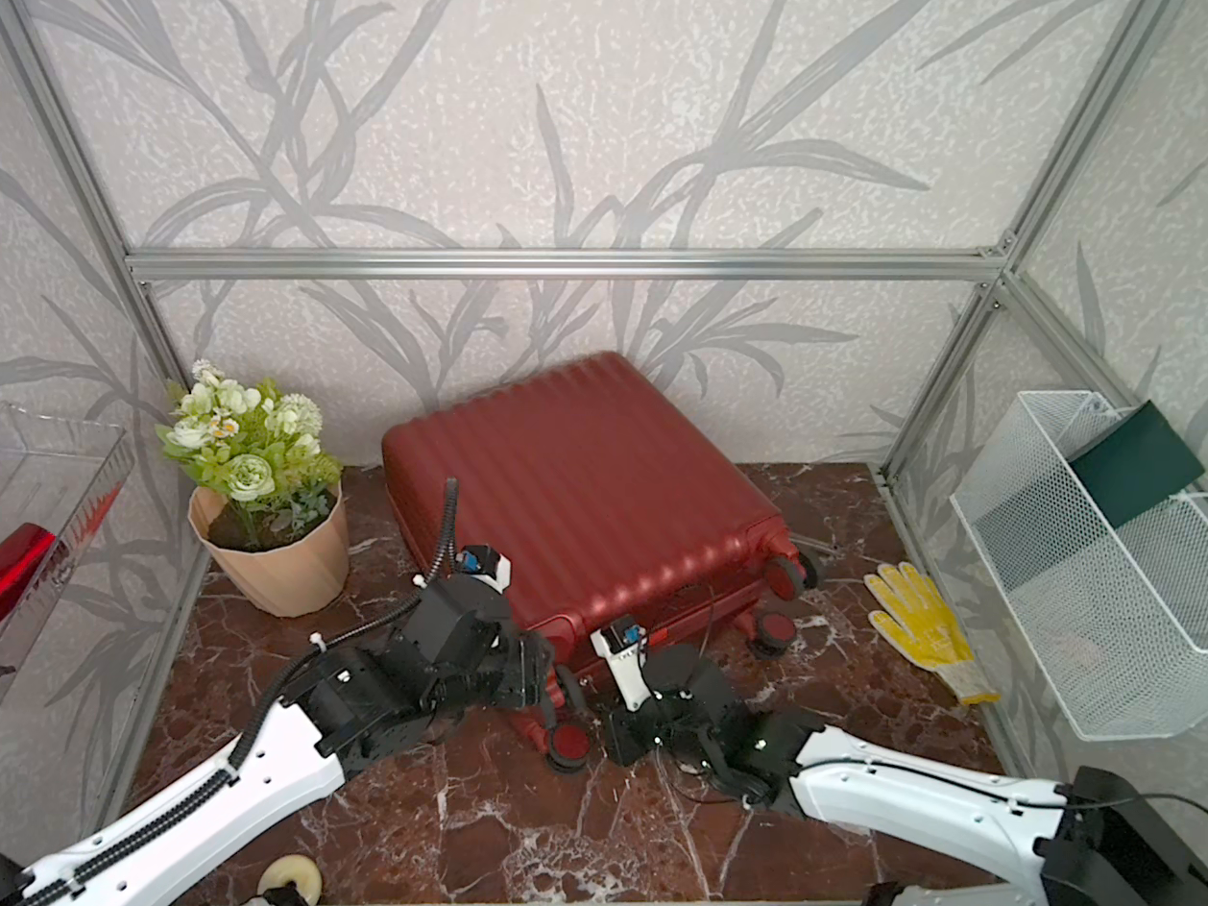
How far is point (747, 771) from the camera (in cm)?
61.0
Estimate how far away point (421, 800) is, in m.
0.873
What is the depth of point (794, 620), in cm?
102.6
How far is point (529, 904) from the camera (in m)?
0.806
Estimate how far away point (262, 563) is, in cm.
90.9
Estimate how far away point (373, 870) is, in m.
0.822
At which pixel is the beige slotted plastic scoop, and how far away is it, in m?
(809, 513), 1.178 m
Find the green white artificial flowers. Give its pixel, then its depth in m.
(277, 478), 0.862 m
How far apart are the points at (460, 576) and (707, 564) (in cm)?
36.5
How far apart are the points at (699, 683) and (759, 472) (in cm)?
70.5
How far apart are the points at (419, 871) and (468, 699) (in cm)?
35.3
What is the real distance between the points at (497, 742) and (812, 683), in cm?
44.1
